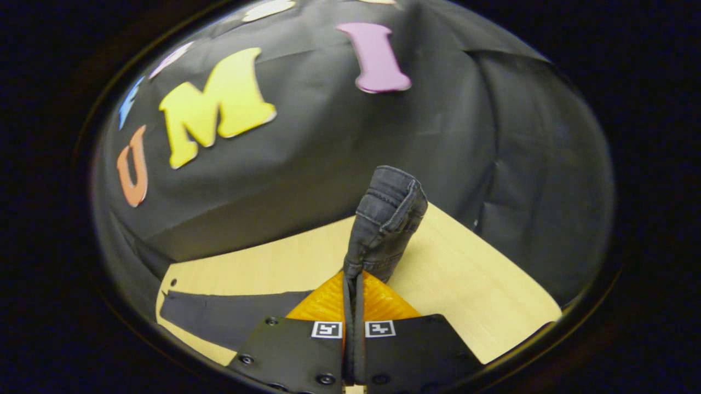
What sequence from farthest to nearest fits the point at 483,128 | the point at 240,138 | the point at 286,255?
the point at 483,128, the point at 286,255, the point at 240,138

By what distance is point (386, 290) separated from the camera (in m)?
0.107

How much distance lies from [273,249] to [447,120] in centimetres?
72.6

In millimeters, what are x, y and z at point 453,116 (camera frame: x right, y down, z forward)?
(362, -342, 479)

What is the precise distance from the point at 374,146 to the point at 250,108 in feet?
1.151

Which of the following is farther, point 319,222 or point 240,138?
point 319,222

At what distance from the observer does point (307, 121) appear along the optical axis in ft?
1.237

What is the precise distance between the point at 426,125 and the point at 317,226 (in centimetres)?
49.7

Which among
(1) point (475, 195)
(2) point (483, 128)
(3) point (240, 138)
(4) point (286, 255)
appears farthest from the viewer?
(1) point (475, 195)

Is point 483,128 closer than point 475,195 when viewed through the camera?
Yes

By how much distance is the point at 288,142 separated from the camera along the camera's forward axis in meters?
0.387

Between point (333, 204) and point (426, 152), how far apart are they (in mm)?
347

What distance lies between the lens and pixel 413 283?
0.838 feet

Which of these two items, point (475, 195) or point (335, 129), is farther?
point (475, 195)

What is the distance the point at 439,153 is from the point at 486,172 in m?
0.326

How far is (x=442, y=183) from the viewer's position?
0.590 metres

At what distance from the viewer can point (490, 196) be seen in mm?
655

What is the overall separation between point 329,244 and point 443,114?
1.921ft

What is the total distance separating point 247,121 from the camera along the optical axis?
0.327 m

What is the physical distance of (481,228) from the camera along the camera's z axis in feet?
2.450

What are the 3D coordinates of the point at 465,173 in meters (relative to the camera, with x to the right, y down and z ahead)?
(0.459, -0.128, 0.594)

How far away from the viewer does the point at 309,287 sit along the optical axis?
1.000 ft

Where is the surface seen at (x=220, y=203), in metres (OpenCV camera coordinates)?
(-0.375, 0.006, 0.401)
